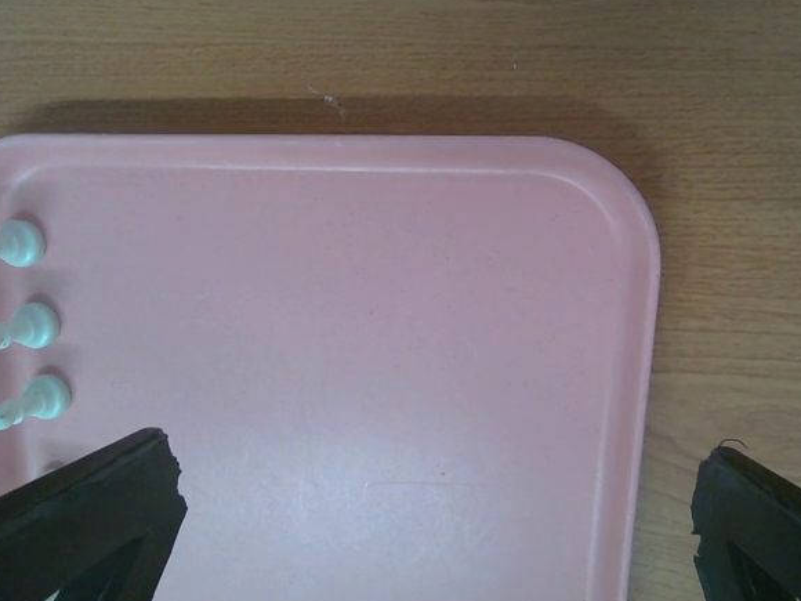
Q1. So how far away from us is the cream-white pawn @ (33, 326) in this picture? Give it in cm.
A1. 18.2 centimeters

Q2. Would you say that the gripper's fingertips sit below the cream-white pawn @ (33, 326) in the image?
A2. yes

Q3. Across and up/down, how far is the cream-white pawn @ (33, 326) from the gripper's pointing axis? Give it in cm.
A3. left 13.9 centimeters and down 2.2 centimeters

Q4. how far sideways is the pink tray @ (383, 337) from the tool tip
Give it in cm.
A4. left 1.8 centimeters

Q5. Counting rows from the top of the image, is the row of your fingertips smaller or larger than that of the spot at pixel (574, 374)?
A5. larger

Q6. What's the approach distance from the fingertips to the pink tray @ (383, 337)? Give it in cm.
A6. 7.3 centimeters

